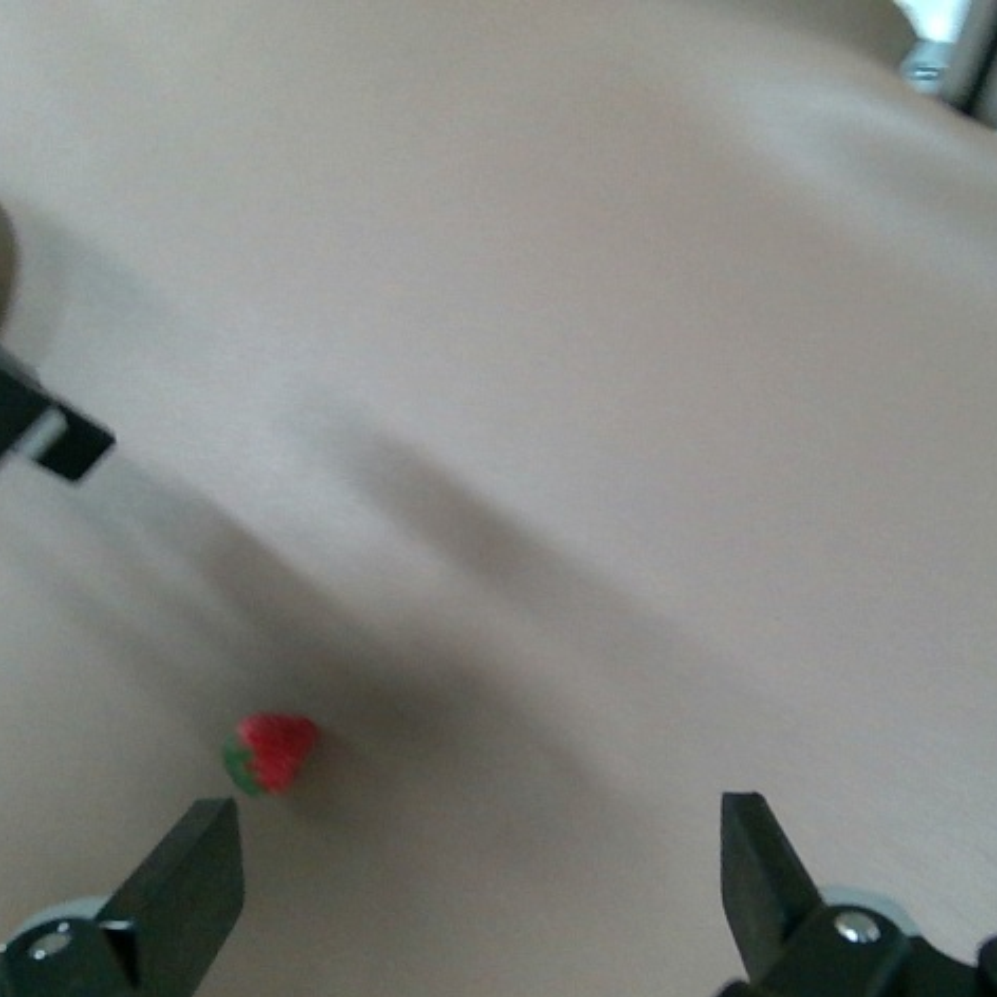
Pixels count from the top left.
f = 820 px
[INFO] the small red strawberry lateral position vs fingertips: 9.1 cm to the left
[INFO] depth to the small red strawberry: 31.7 cm
